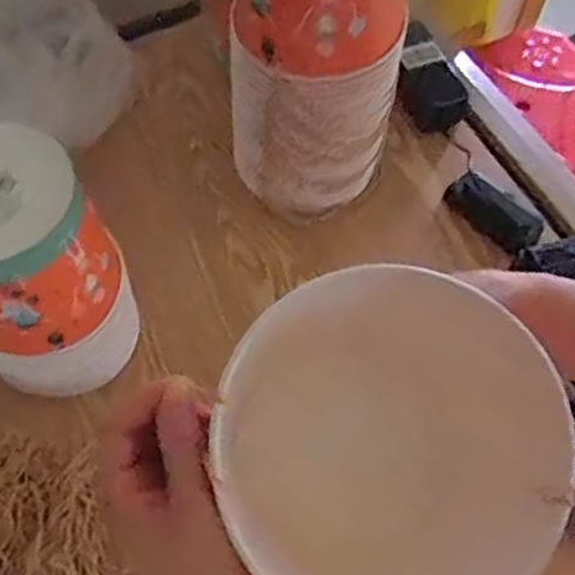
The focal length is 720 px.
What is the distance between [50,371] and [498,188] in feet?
1.69

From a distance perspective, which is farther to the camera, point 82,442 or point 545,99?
point 545,99

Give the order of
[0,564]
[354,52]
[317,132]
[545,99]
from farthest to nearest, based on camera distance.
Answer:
[545,99] > [317,132] > [354,52] > [0,564]

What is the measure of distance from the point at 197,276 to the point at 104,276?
7.10 inches

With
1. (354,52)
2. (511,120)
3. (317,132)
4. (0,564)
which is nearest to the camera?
(0,564)

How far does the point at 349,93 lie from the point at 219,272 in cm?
23.2

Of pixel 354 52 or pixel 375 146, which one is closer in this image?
pixel 354 52

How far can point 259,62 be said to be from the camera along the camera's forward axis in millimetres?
656

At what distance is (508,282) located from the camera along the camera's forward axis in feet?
1.55

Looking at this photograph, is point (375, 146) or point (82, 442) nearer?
point (82, 442)

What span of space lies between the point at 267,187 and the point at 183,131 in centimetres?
14.8

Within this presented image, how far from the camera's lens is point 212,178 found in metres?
0.83

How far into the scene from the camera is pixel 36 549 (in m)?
0.57

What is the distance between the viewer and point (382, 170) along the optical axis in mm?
829

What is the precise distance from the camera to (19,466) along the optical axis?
62.2cm

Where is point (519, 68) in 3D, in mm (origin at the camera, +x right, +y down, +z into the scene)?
(363, -342, 1191)

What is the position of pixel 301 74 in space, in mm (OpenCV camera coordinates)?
(10, -184, 641)

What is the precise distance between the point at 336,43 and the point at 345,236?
23.8 centimetres

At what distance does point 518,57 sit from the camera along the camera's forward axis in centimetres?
119.6

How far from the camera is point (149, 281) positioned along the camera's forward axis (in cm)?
76.7

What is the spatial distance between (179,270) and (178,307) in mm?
44

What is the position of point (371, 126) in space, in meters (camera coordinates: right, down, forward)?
(0.082, -0.159, 0.735)

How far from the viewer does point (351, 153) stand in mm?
746
